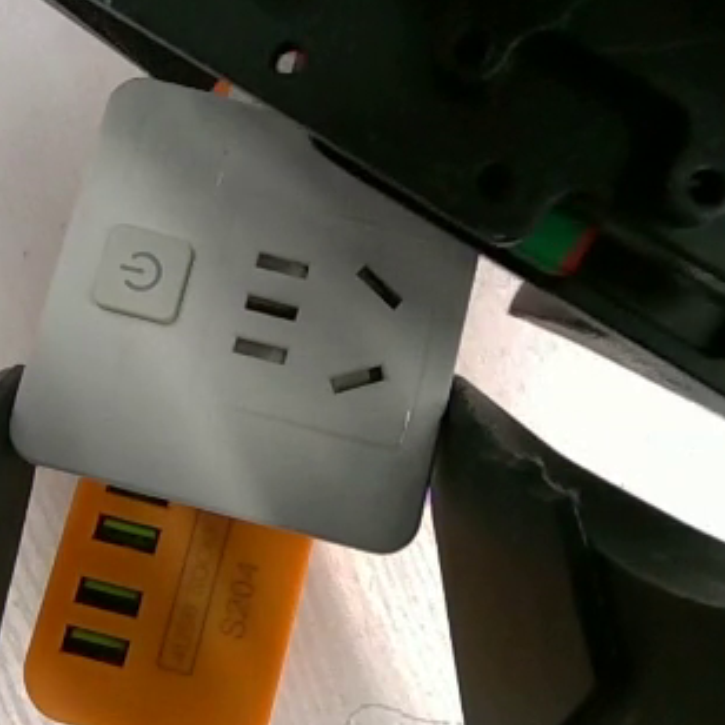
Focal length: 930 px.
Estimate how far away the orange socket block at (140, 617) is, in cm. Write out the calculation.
True size ~ 4.1 cm
Opposite edges: (45, 593), (282, 655)
Size in pixels = sqrt((282 - 45)**2 + (655 - 593)**2) = 245 px
Depth = focal length * true size / size in pixels = 930 * 4.1 / 245 = 15.6 cm
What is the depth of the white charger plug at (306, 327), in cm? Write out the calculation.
True size ~ 5.7 cm
Opposite edges: (60, 262), (454, 367)
Size in pixels = sqrt((454 - 60)**2 + (367 - 262)**2) = 408 px
Depth = focal length * true size / size in pixels = 930 * 5.7 / 408 = 13.0 cm
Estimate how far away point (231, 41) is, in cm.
8.0
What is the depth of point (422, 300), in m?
0.13
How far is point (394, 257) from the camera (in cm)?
13.2
